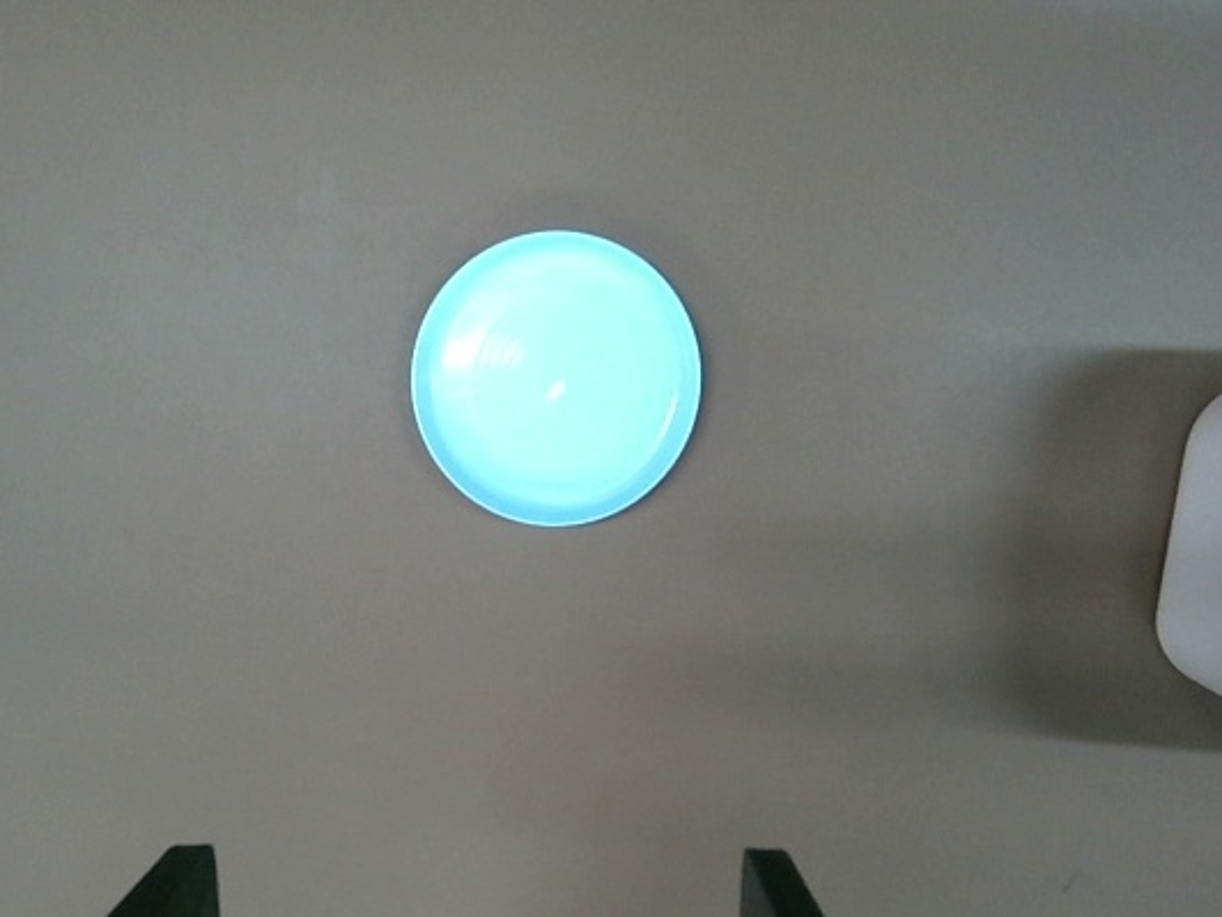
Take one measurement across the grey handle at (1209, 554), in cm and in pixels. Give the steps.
Actual size ~ 17.5 cm
Edge pixels: (1209, 403), (1209, 690)
Size in pixels = 690 - 403 = 287 px
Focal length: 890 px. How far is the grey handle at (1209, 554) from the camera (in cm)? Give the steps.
Distance = focal length * actual size / size in pixels = 890 * 17.5 / 287 = 54.3 cm
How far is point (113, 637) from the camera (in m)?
0.64
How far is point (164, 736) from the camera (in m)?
0.65
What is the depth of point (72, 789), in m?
0.66
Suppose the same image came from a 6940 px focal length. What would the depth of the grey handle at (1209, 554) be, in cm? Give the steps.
Distance = focal length * actual size / size in pixels = 6940 * 17.5 / 287 = 423.2 cm
